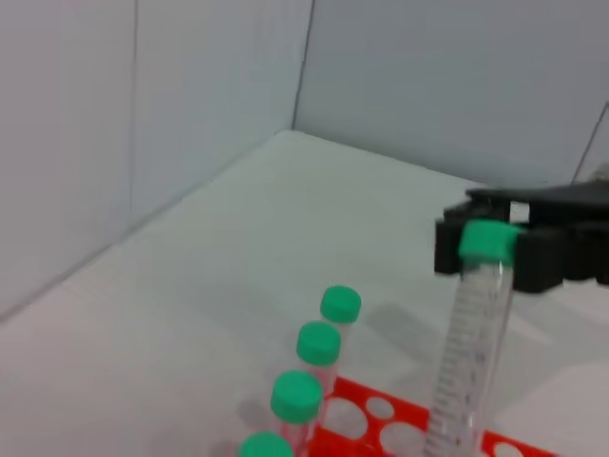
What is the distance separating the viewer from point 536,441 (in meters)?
0.396

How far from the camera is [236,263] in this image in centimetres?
51.2

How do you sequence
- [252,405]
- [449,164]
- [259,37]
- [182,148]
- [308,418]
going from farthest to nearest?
[449,164] → [259,37] → [182,148] → [252,405] → [308,418]

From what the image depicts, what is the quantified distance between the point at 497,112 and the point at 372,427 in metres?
0.533

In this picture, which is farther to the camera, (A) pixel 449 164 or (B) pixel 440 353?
(A) pixel 449 164

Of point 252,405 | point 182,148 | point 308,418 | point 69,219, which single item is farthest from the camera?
point 182,148

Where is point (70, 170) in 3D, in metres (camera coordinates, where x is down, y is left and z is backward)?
(-0.043, 0.161, -0.415)

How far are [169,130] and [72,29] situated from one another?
16.2 centimetres

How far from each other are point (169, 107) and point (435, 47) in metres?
0.373

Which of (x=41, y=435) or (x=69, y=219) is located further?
(x=69, y=219)

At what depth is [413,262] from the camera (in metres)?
0.567

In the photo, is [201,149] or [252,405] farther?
[201,149]

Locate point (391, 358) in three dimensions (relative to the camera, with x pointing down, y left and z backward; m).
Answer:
(0.097, -0.071, -0.442)

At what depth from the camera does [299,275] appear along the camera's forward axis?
0.514 metres

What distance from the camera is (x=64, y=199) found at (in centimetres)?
42.0

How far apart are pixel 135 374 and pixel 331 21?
538 millimetres

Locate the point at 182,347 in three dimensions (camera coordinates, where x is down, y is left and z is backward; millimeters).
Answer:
(83, 82, -412)

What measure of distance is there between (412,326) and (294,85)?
0.422 meters

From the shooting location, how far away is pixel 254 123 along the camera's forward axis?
2.303 ft

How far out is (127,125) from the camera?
458 millimetres

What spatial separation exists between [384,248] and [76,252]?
0.287m

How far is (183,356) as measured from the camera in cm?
40.4

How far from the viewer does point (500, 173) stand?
0.765 m
